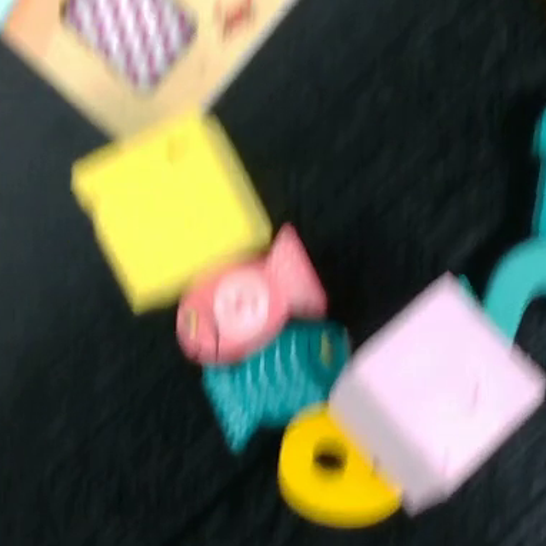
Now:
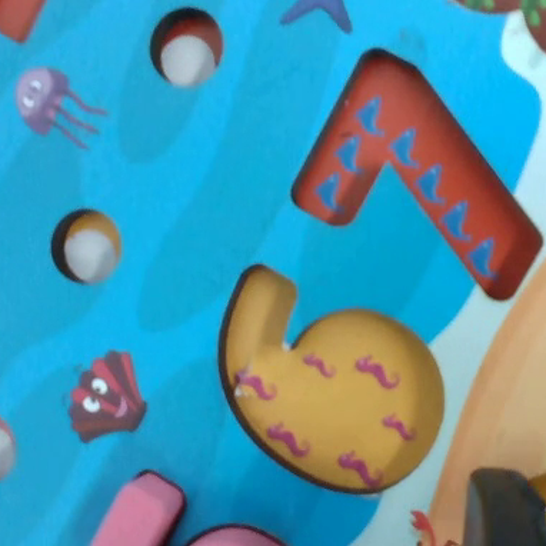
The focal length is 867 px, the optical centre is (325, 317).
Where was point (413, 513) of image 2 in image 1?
out of view
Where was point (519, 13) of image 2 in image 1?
out of view
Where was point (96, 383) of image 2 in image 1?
out of view
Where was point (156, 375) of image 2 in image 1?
out of view
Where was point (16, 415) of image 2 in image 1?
out of view
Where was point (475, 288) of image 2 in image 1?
out of view
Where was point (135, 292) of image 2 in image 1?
out of view
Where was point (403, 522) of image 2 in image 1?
out of view
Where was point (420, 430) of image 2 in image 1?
out of view
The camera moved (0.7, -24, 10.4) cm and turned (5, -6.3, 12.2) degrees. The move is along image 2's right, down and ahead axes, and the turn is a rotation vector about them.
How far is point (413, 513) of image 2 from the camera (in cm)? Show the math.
Match in image 1: out of view, so can't triangulate
Estimated depth ≈ 12.8 cm
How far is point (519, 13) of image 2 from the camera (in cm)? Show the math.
Match in image 1: out of view, so can't triangulate
Estimated depth ≈ 12.5 cm
